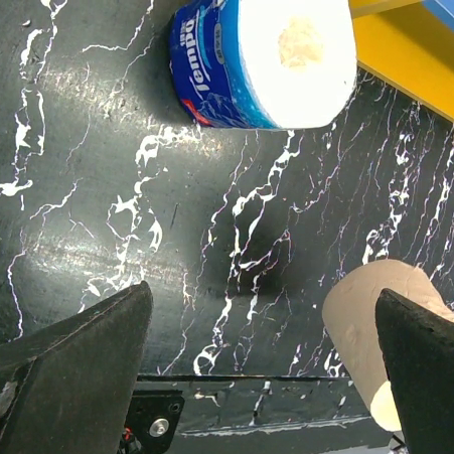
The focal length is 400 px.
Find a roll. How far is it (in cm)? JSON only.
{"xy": [260, 64], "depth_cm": 24.8}
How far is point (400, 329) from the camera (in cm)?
12.1
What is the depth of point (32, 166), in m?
0.285
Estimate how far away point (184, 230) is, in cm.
36.9
